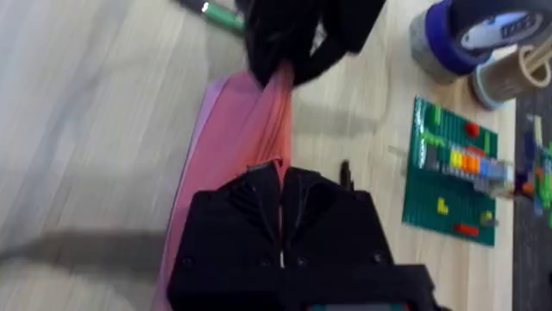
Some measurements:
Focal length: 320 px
[INFO] camera distance difference pixel (434,73) vs pixel (144,263): 16.3 cm
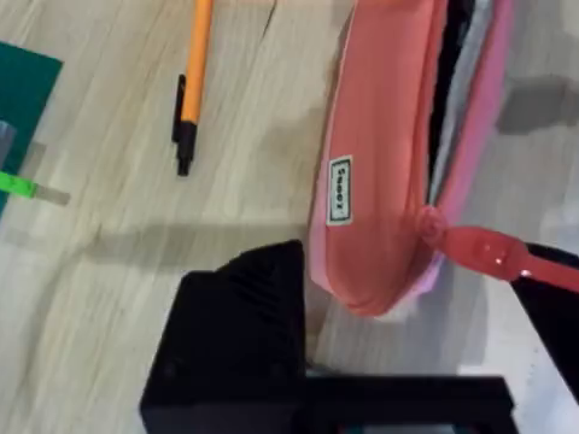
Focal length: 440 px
[INFO] camera distance difference pixel (153,254) vs pixel (428,83): 6.9 cm
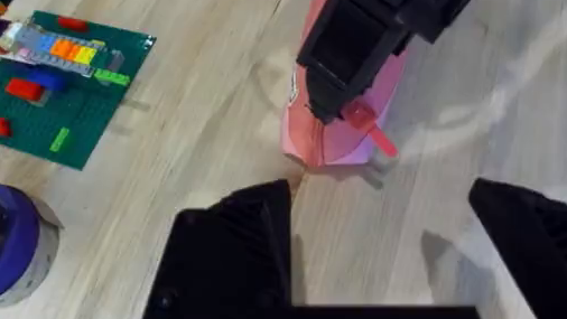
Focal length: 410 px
[INFO] camera distance difference pixel (293,15) vs pixel (68,206): 5.9 cm
